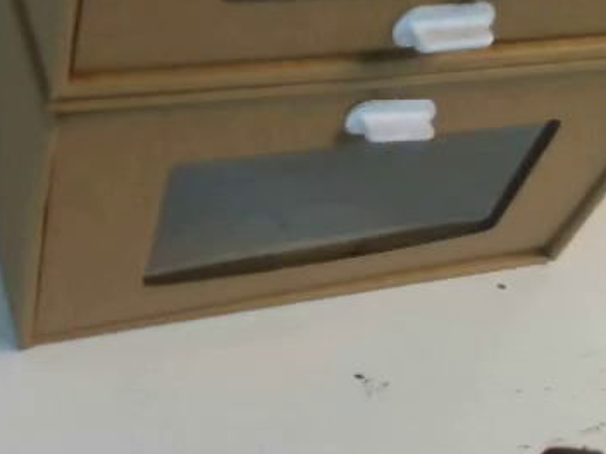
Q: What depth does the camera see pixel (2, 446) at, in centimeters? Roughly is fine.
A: 41 centimeters.
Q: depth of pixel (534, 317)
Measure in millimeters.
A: 521 millimeters.
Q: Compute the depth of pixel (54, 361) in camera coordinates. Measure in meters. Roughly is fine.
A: 0.44 meters.
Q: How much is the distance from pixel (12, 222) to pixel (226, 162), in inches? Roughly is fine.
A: 4 inches.
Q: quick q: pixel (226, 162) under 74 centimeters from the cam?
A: Yes.
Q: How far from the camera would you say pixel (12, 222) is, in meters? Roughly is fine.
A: 0.41 meters.
